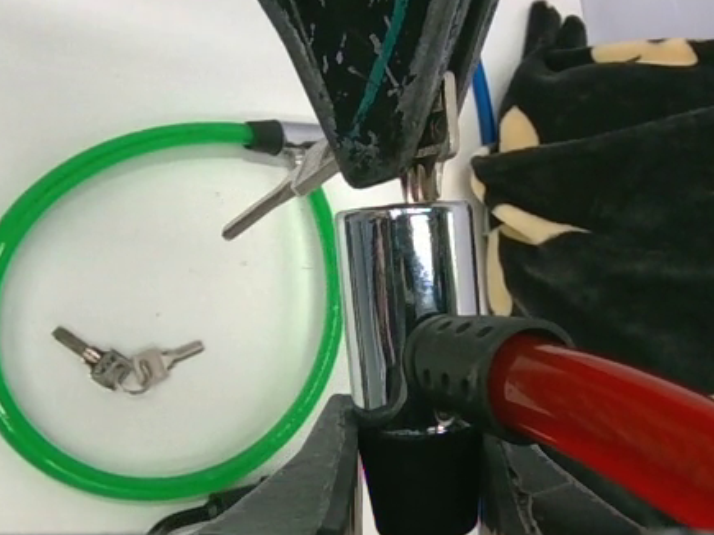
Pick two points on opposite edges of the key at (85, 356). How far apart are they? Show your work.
Physical size: about 3.3 cm
Endpoints: (63, 345), (126, 377)
Size in the image = sqrt((126 - 63)^2 + (377 - 345)^2) = 71 px
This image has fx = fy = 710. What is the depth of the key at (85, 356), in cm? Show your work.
Distance from the camera = focal length * physical size / size in the image = 710 * 3.3 / 71 = 33.0 cm
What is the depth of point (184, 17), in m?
0.424
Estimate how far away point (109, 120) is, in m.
0.382
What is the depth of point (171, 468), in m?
0.372
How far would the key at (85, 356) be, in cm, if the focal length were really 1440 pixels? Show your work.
Distance from the camera = focal length * physical size / size in the image = 1440 * 3.3 / 71 = 66.9 cm
